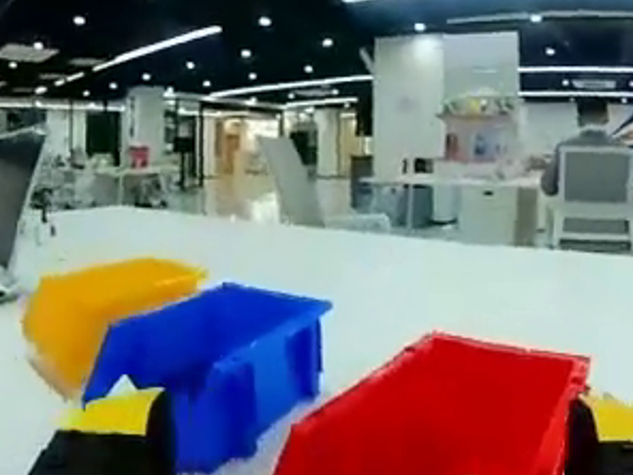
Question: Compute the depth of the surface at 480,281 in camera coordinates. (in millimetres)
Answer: 668 mm

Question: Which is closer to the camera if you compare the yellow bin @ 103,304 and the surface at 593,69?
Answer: the yellow bin @ 103,304

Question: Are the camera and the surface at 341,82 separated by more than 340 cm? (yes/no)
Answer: yes

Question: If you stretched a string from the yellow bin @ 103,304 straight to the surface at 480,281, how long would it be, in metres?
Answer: 0.536 m

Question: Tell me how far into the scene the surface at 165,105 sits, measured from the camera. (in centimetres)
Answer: 508.8 cm

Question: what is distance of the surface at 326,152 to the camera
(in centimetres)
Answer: 490.9 cm

